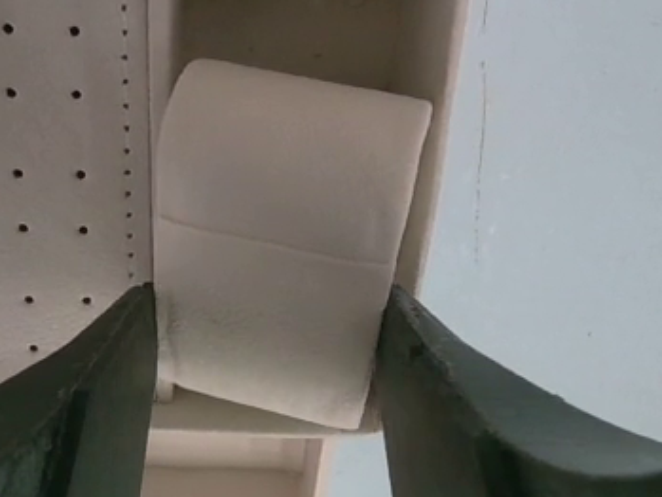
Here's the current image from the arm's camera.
By what amount is the spot at pixel (52, 236) deeper than the spot at pixel (484, 478)? (Unit: m)
around 0.071 m
which one closer to camera, the spot at pixel (317, 355) or the spot at pixel (279, 448)?
the spot at pixel (317, 355)
How far is the spot at pixel (188, 336) away from the spot at pixel (484, 478)? (Unit: m)
around 0.079 m
